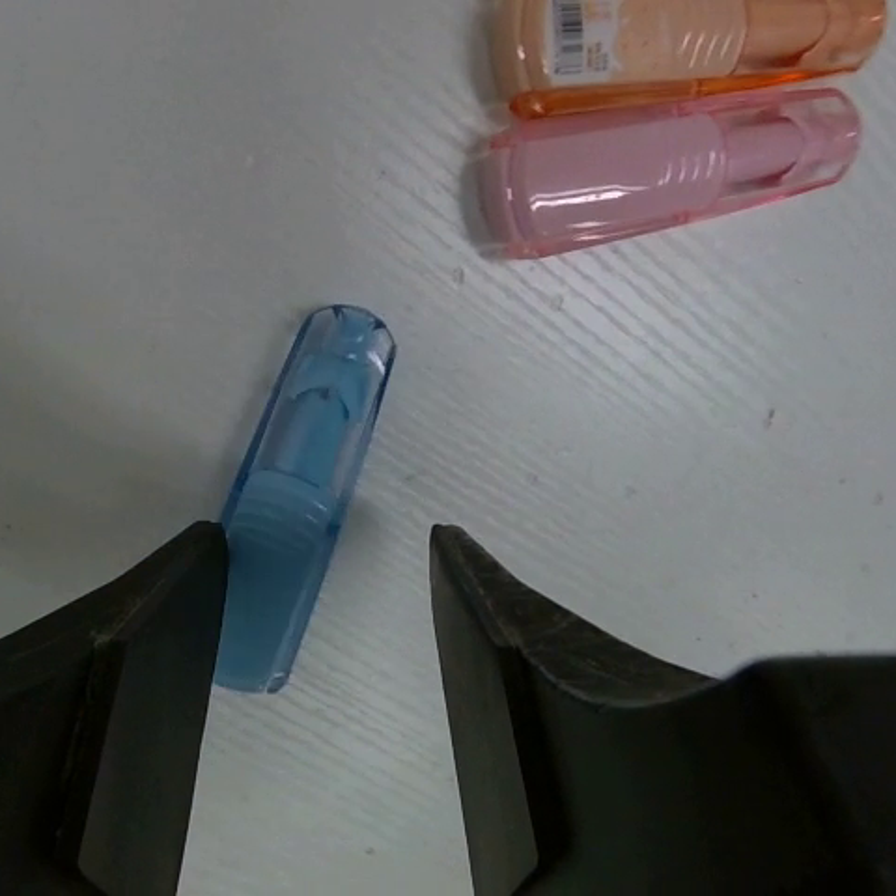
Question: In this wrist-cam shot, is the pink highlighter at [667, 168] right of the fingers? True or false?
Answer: True.

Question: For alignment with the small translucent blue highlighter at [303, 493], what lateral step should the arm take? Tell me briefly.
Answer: Around 0.004 m left.

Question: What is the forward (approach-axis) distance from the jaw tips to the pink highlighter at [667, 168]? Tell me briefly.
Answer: The pink highlighter at [667, 168]: 0.061 m.

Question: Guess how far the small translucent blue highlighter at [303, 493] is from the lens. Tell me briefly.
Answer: Estimated at 0.145 m.

